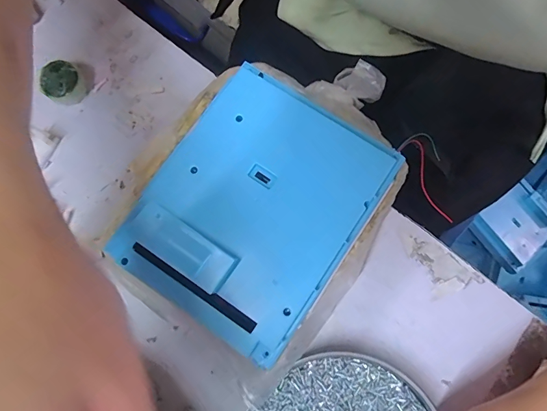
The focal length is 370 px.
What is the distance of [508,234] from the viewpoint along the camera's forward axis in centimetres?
64.6

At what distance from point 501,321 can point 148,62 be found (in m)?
0.34

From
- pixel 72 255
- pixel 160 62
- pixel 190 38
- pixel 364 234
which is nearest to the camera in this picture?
pixel 72 255

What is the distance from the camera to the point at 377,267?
0.28 metres

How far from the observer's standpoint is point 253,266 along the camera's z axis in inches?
8.92

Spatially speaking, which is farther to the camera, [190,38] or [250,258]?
[190,38]

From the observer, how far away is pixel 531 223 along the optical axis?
2.186 feet

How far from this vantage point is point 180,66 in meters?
0.32

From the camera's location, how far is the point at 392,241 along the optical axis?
0.28 meters

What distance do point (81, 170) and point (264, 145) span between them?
0.15 meters

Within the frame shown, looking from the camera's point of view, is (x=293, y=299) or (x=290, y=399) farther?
(x=290, y=399)

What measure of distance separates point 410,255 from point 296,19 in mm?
253

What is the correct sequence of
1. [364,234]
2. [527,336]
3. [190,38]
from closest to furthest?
[364,234] → [527,336] → [190,38]

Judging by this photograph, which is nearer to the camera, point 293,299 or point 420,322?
point 293,299

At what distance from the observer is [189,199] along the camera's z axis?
231 millimetres

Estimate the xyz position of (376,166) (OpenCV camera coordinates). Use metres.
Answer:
(0.066, -0.025, 0.238)

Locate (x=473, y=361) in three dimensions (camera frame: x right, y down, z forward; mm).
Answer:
(144, 113, 270)

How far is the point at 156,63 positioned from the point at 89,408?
0.908 feet

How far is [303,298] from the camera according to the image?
22.3cm

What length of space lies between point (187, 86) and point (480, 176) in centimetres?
31.0

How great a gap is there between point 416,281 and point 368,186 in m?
0.10

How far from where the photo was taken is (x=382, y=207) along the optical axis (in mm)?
250

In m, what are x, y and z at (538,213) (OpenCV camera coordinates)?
(0.475, 0.015, 0.669)
